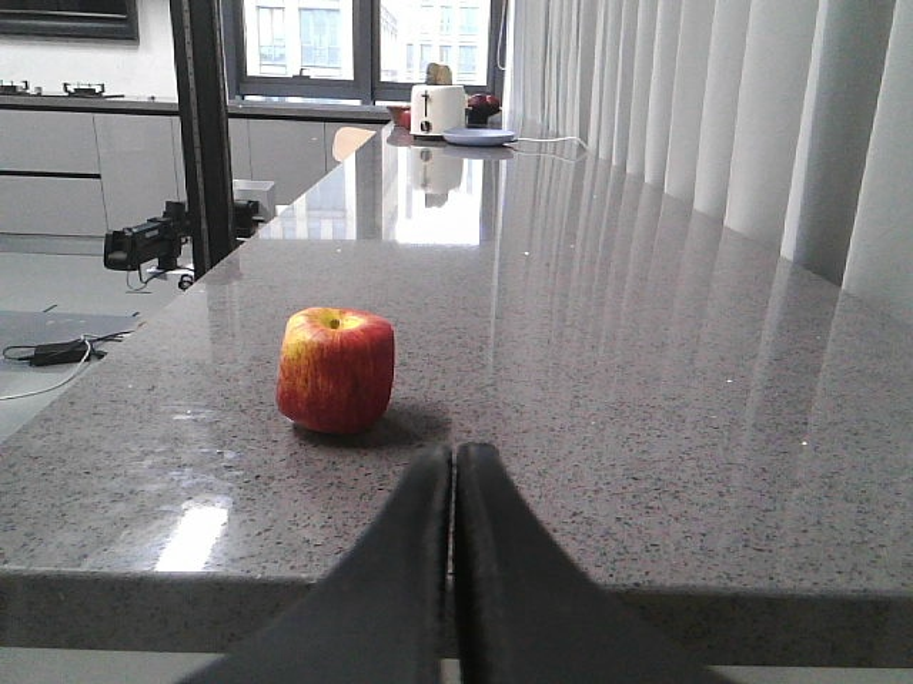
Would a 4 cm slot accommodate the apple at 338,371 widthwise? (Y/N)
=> N.
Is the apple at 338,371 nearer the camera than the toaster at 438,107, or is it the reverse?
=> The apple.
